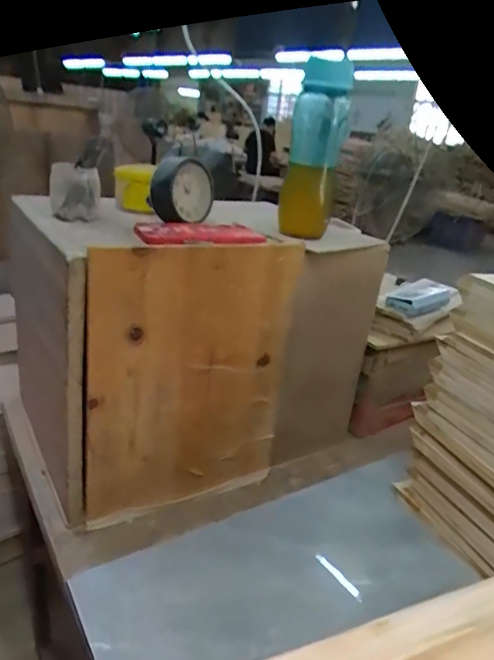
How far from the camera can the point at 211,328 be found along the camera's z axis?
59.4 cm

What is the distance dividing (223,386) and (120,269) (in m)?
0.21

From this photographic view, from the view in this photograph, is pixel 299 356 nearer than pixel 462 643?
No

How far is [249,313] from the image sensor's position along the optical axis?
61.3 centimetres

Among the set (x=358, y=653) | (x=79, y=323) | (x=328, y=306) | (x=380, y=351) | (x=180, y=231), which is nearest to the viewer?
(x=358, y=653)

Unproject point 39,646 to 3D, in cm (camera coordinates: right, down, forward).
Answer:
(-48.2, 73.4, 114.5)

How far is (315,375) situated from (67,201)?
431mm

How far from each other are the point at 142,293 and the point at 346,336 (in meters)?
0.35

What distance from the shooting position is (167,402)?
61.5 cm

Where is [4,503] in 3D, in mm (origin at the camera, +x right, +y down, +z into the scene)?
(-503, 361, 1024)

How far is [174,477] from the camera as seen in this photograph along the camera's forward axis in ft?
2.17

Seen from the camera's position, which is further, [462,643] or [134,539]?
[134,539]

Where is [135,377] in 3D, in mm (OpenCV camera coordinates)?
(-132, 57, 583)

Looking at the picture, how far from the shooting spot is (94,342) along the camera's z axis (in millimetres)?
546

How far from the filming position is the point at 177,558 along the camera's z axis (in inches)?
22.76

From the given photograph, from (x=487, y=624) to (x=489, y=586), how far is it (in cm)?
3.2

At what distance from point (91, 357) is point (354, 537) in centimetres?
43.3

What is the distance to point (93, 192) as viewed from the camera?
0.64 metres

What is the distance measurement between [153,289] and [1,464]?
26.71 inches

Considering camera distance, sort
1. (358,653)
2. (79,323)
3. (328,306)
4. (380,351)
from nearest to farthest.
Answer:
(358,653)
(79,323)
(328,306)
(380,351)

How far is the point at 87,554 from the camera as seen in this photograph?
25.36 inches

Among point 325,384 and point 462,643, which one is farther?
point 325,384

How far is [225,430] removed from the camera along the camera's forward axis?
672 mm
